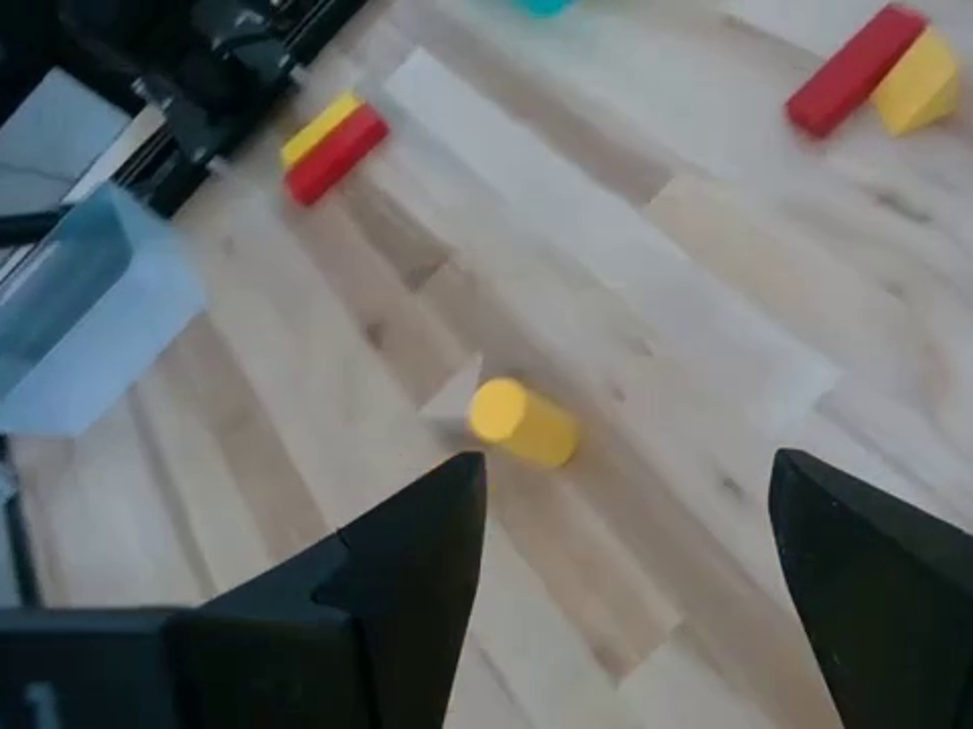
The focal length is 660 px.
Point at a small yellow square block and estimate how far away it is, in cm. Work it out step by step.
Position in the image: (915, 98)
Opposite edges: (897, 65), (947, 115)
Apparent span = √((947 − 897)² + (115 − 65)²) = 71 px
Real span ≈ 3.5 cm
Distance = focal length × real span ÷ apparent span = 660 × 3.5 ÷ 71 = 32.5 cm
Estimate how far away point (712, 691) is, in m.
0.284
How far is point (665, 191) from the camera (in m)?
0.381
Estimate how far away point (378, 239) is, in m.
0.469
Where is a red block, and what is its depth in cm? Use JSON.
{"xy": [838, 88], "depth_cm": 33.9}
